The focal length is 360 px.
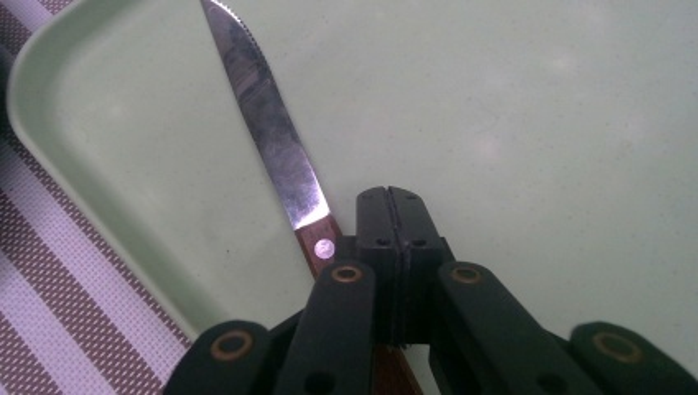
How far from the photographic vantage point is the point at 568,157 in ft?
0.400

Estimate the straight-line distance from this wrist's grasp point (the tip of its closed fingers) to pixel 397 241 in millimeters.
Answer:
33

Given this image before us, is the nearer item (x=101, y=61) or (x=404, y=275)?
(x=404, y=275)

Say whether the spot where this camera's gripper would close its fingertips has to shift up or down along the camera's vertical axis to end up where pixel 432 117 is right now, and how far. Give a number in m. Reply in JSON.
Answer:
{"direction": "up", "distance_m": 0.036}

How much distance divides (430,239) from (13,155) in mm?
154

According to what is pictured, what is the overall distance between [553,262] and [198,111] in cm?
13.3

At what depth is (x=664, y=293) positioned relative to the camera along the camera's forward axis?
0.359ft

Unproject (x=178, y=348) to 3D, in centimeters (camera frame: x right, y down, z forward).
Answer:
(-5.4, 4.7, 11.1)

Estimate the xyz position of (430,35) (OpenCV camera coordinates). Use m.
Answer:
(0.031, -0.062, 0.136)

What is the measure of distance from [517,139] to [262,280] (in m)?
0.099

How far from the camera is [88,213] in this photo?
4.29 inches

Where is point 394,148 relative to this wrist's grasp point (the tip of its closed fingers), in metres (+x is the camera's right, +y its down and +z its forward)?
(0.006, -0.024, 0.011)

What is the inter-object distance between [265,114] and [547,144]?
100 mm

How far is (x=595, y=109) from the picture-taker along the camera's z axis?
0.415 feet

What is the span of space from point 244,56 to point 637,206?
148mm

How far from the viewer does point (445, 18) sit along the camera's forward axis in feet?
0.454

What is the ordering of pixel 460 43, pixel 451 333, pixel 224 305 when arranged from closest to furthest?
pixel 451 333 → pixel 224 305 → pixel 460 43

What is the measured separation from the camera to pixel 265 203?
0.121 meters

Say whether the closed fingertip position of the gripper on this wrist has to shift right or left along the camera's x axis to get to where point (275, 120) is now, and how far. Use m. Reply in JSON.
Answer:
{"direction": "left", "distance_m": 0.036}

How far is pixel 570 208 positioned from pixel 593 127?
32mm

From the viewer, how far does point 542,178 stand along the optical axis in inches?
4.73

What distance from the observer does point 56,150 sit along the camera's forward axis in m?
0.121

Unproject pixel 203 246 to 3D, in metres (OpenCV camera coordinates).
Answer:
(-0.048, 0.016, 0.117)

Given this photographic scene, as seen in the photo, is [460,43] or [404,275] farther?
[460,43]

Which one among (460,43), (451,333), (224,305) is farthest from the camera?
(460,43)

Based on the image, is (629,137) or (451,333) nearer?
(451,333)

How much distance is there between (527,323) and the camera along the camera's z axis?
0.189 feet
